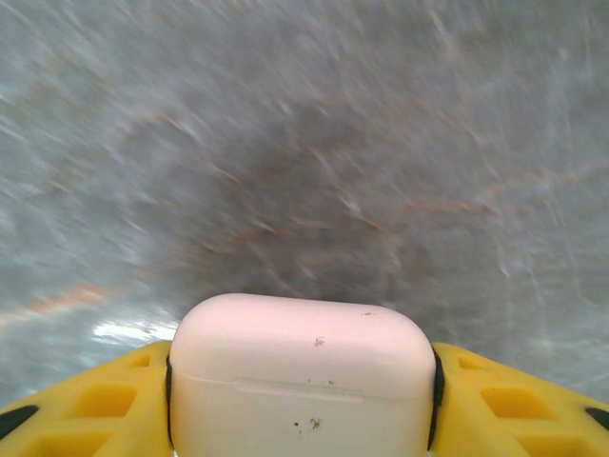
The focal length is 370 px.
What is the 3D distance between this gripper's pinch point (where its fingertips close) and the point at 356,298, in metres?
0.024

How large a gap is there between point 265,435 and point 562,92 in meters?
0.109

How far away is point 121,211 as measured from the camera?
101mm

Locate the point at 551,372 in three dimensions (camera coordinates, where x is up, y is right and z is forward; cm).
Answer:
(-4.5, 7.4, 11.2)

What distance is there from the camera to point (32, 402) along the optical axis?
64 millimetres

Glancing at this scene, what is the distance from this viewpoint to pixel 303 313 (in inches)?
3.02

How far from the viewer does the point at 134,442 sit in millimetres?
54

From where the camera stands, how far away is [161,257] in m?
0.104

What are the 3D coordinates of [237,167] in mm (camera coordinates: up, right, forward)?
(15, -19, 99)

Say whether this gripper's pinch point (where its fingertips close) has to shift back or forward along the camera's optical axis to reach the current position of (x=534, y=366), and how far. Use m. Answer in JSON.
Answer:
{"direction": "forward", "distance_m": 0.018}

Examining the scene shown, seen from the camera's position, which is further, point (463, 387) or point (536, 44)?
point (536, 44)

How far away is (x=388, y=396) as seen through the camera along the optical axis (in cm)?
7.1

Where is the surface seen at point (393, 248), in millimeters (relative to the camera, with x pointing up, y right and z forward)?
(-6, 24, 104)

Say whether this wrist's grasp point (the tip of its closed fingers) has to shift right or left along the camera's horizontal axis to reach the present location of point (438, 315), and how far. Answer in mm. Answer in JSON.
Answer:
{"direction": "right", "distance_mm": 37}

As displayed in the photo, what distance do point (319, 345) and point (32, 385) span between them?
9.8cm

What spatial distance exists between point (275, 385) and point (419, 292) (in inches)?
2.09

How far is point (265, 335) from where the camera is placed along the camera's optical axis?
73 millimetres

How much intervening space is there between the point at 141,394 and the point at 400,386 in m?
0.049

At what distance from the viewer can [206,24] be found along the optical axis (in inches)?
3.61

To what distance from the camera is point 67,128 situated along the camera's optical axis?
0.317ft

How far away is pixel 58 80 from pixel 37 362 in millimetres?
82

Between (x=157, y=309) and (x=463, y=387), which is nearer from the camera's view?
(x=463, y=387)

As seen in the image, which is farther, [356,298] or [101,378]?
[356,298]

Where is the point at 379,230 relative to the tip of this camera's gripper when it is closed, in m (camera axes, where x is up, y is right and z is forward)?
(0.034, 0.019, 0.009)
